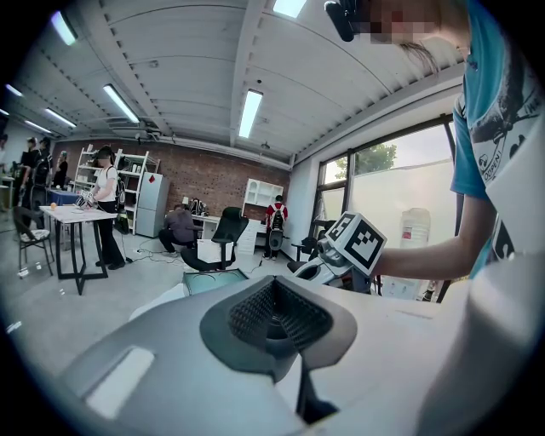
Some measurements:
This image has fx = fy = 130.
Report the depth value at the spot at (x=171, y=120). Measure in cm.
The spot at (x=171, y=120) sits about 212.3 centimeters away.

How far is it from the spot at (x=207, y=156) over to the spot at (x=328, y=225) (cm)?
About 337.6 centimeters, straight-line.

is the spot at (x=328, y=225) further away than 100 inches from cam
no

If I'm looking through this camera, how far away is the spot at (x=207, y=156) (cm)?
306.9 centimeters.

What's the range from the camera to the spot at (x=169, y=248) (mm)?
Roughly 1851 millimeters.

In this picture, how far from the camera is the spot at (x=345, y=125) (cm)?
Depth: 179.1 centimeters.

